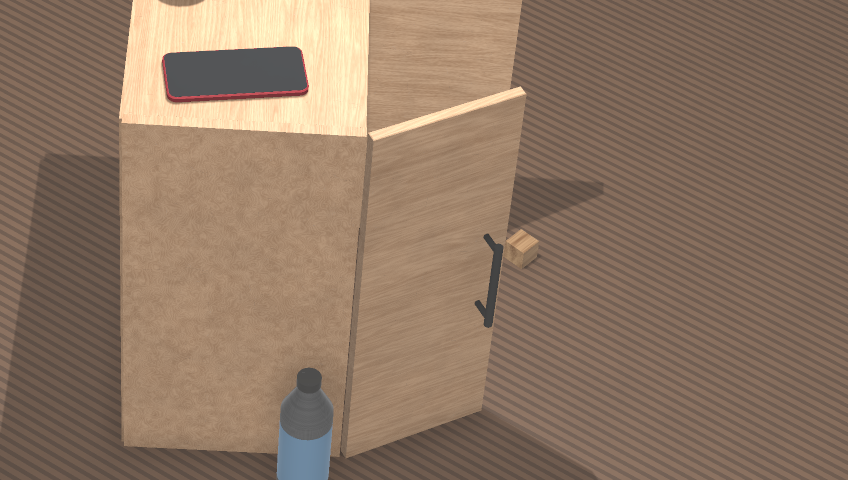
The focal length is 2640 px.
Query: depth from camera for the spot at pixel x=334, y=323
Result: Measured from the camera, the spot at pixel x=334, y=323 is 3.16 metres away.
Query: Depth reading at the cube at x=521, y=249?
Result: The depth of the cube at x=521, y=249 is 3.58 metres.
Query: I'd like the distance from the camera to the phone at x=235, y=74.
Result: Judging by eye, the phone at x=235, y=74 is 2.98 metres from the camera.
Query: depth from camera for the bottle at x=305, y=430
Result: The camera depth at the bottle at x=305, y=430 is 3.19 metres.
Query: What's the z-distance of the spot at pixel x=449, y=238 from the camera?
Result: The spot at pixel x=449, y=238 is at a depth of 3.13 metres.
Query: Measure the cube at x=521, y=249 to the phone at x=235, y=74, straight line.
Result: As the crow flies, the cube at x=521, y=249 to the phone at x=235, y=74 is 0.71 metres.
